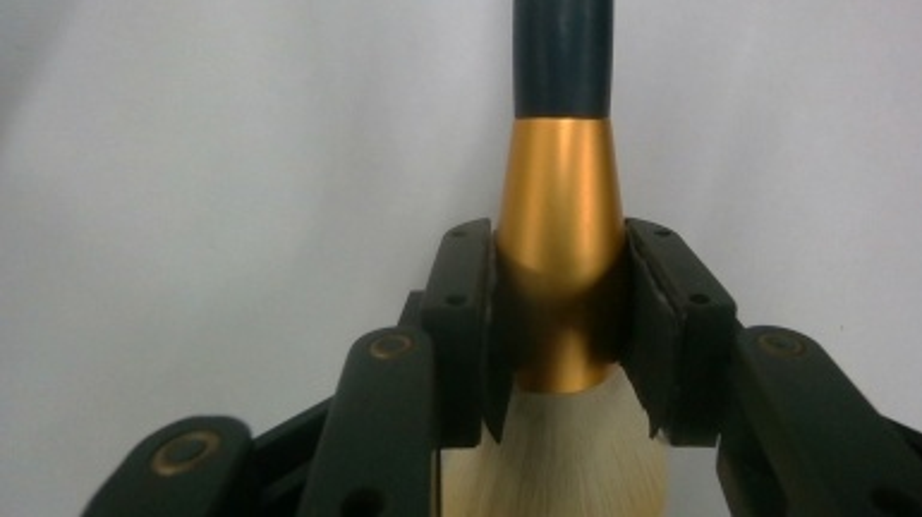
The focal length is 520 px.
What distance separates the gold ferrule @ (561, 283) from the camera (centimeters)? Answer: 8.0
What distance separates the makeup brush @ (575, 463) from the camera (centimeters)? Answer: 8.0
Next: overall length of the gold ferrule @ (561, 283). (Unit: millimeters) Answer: 42
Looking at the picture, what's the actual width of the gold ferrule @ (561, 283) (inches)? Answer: 0.8
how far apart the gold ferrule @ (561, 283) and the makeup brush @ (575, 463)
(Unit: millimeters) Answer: 28
